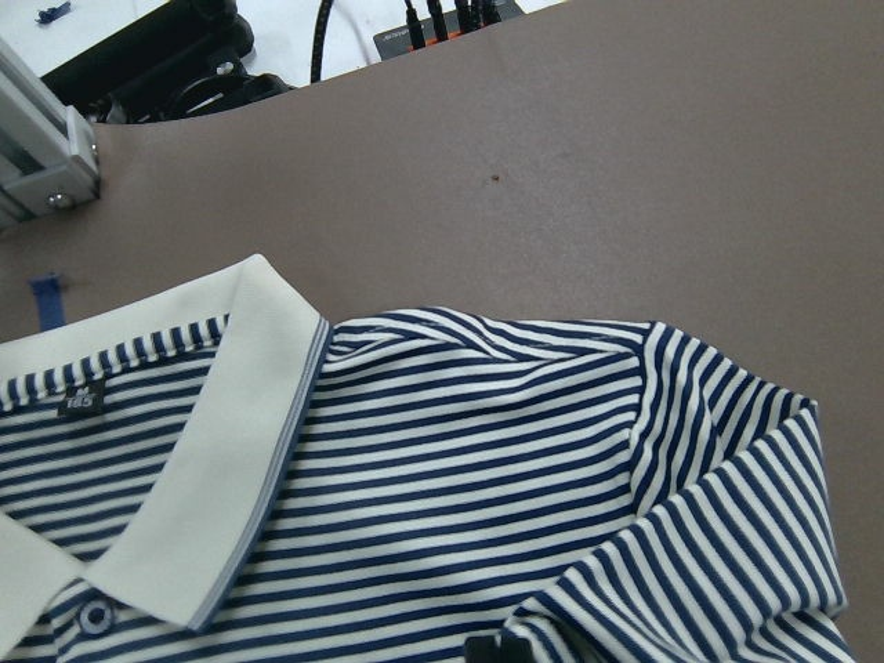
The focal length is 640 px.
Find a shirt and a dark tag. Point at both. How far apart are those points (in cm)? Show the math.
Shirt: pixel (241, 479), depth: about 21.0 cm
Dark tag: pixel (84, 401), depth: about 22.8 cm
Gap across the image: about 6.6 cm
Depth gap = 22.8 - 21.0 = 1.8 cm
Distance = sqrt(gap across the image^2 + depth gap^2) = sqrt(6.6^2 + 1.8^2) = 6.8 cm
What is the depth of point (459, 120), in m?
0.27
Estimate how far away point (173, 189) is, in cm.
26.9
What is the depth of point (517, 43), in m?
0.28
